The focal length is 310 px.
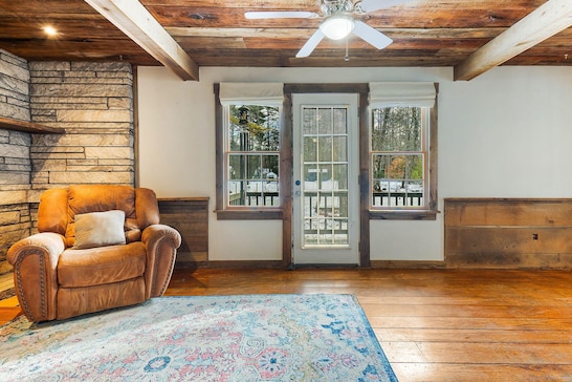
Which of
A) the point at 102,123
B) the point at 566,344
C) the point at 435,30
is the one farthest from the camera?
the point at 102,123

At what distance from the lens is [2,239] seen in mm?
3163

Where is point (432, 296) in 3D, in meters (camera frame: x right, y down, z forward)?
(1.33, 0.96, 2.82)

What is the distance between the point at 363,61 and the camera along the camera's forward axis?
3.52 metres

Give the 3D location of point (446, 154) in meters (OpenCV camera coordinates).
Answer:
(1.92, -0.44, 3.67)

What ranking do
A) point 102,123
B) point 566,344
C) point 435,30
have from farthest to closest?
point 102,123
point 435,30
point 566,344

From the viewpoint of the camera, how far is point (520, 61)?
3490 mm

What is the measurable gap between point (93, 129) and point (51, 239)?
5.27ft

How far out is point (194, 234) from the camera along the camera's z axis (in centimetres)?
367

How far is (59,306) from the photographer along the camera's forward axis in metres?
2.27

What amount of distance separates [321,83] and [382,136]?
99 centimetres

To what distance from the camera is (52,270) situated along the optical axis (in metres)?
2.22

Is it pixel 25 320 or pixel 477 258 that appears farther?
pixel 477 258

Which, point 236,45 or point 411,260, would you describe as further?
point 411,260

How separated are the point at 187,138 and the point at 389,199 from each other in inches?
101

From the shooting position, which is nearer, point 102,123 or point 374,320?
point 374,320

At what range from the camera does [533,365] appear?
1821 mm

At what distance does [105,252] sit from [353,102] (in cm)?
298

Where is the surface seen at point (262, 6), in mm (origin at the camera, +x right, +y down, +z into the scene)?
(-186, -1447, 2388)

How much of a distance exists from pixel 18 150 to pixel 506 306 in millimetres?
5023

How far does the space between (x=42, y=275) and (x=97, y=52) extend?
2.32m

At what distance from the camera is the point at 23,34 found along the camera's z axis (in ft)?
9.16

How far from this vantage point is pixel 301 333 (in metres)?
2.13
